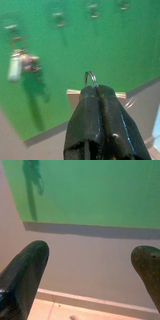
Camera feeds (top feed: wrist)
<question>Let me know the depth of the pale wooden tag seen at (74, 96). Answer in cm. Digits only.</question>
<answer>12.3</answer>
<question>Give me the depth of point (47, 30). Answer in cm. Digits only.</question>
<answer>29.5</answer>
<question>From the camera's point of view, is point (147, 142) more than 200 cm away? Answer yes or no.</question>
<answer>no</answer>
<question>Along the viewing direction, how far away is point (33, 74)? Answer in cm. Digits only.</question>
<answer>32.2</answer>
